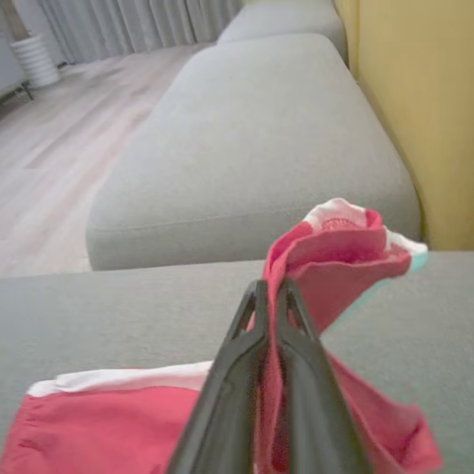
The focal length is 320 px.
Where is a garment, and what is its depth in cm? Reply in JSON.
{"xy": [99, 422], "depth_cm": 19.9}
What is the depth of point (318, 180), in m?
0.492
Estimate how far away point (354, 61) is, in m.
1.260
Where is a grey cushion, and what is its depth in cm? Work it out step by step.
Pixel: (260, 142)
Edges: (114, 168), (384, 132)
Size in pixels = sqrt((384 - 114)**2 + (168 - 132)**2) = 272 px
Real size ~ 50.8 cm
Distance = focal length * real size / size in pixels = 320 * 50.8 / 272 = 59.8 cm
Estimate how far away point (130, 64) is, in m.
2.766
